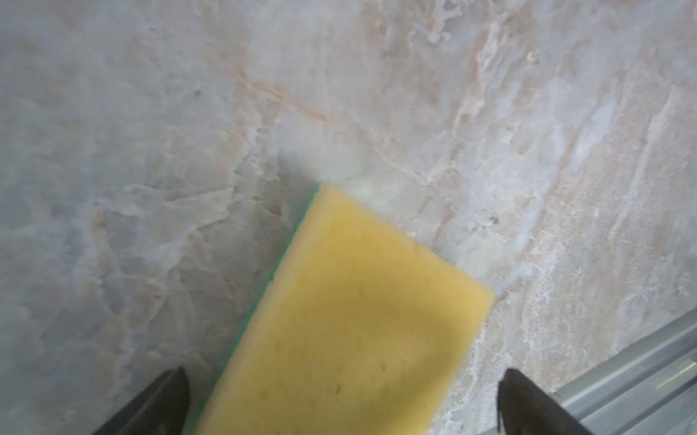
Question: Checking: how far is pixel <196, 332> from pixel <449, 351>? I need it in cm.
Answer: Roughly 7.7 cm.

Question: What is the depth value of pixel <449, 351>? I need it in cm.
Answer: Roughly 10.4 cm.

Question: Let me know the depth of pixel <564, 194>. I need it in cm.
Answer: Roughly 14.8 cm.

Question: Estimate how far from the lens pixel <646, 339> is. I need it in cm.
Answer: Roughly 20.2 cm.

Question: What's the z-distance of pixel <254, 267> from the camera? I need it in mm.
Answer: Roughly 100 mm.

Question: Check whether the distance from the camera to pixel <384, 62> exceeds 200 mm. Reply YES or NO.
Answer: NO.

